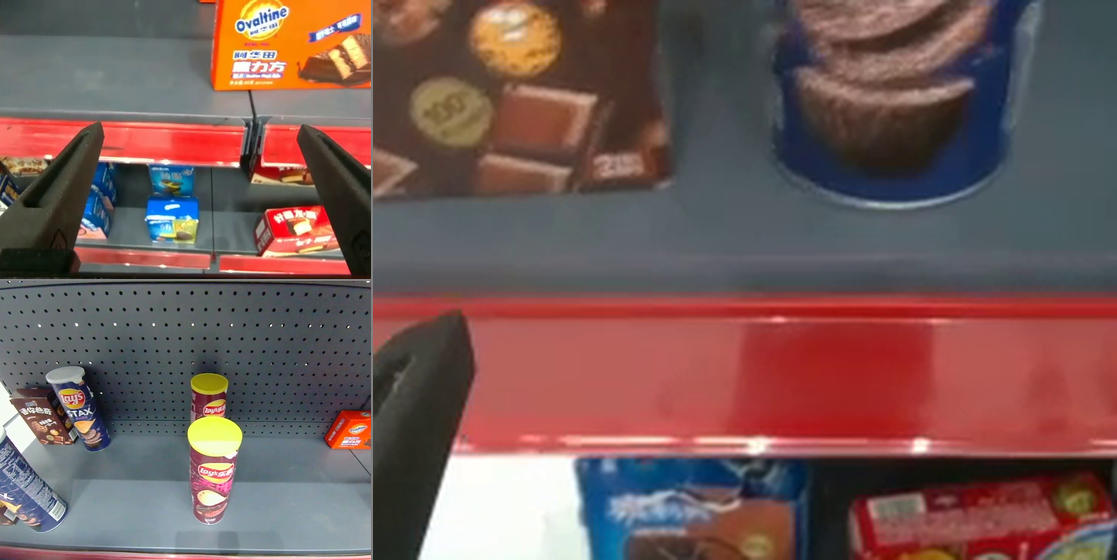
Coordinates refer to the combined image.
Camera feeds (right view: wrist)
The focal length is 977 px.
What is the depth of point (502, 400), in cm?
22.9
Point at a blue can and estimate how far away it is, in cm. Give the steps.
Pixel: (897, 43)
Edges: (782, 33), (1023, 33)
Apparent size = 1023 - 782 = 241 px
Real size ≈ 5.1 cm
Distance = focal length · real size / apparent size = 977 · 5.1 / 241 = 20.7 cm
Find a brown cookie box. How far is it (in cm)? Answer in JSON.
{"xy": [446, 13], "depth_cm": 20.2}
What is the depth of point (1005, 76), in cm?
21.5
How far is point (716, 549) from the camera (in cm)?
55.0
